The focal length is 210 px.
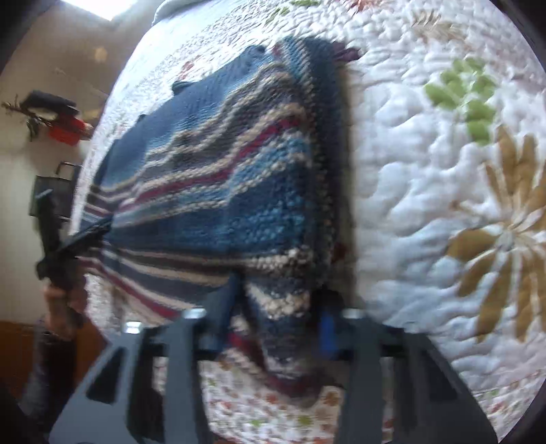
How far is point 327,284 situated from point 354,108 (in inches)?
4.46

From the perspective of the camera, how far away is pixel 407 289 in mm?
92

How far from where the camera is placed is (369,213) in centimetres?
10.7

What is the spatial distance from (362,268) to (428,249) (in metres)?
0.04

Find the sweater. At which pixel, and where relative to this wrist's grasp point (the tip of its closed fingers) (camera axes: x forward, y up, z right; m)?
[239,178], offset (-0.019, 0.062, -0.020)

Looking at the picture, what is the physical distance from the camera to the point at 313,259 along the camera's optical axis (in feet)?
0.29

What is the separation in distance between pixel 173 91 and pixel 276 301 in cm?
28.5

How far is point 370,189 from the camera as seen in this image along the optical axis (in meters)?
0.11

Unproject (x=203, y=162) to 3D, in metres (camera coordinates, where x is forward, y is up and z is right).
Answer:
(0.126, 0.040, -0.046)

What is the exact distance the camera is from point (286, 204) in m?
0.09

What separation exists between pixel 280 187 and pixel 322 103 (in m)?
0.06

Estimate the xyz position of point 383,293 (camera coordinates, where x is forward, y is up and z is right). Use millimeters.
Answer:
(98, -37, 59)

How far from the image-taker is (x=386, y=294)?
97 mm

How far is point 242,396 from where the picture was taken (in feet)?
0.47

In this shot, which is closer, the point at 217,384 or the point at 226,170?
the point at 226,170

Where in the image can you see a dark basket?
[51, 198]

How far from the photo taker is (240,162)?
0.11 metres

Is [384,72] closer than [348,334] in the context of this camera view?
No
